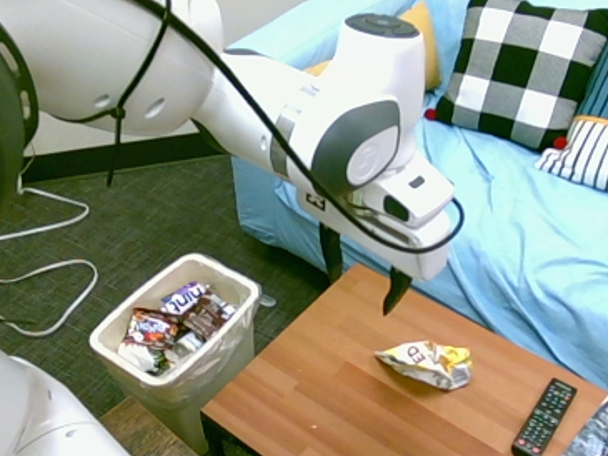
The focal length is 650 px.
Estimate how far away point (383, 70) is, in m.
0.56
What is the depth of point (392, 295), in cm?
76.7
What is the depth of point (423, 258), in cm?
67.7
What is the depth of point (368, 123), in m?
0.54
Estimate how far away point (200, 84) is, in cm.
36.5
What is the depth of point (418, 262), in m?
0.69
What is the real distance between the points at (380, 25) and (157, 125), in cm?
27.4
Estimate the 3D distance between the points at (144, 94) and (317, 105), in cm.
22.2
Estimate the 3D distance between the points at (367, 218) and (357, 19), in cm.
21.4
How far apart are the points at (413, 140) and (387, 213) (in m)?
0.08
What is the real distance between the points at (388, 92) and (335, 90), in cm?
5.4
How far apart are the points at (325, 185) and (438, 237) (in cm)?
16.8
